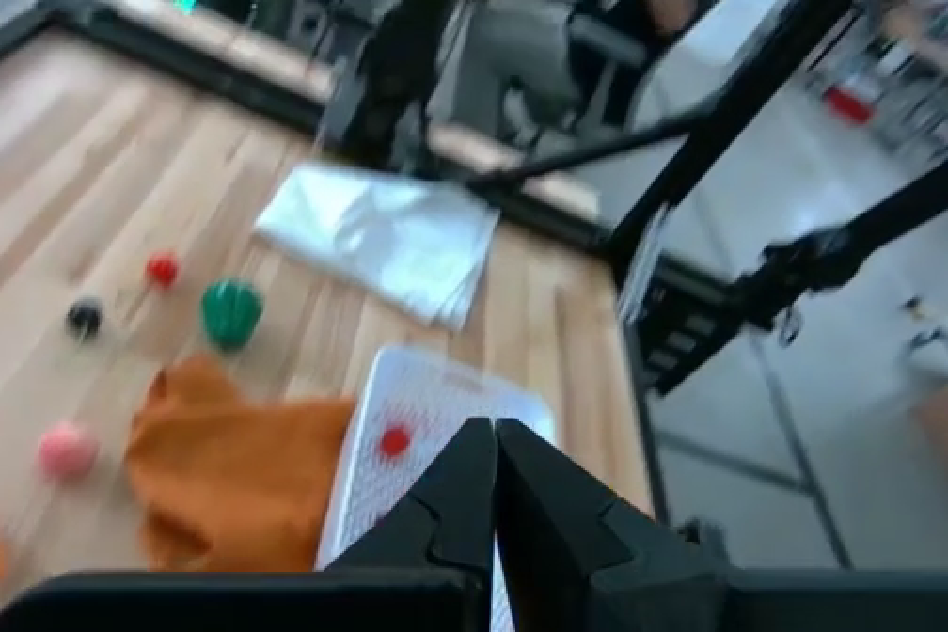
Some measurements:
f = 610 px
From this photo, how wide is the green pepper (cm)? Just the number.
4.5
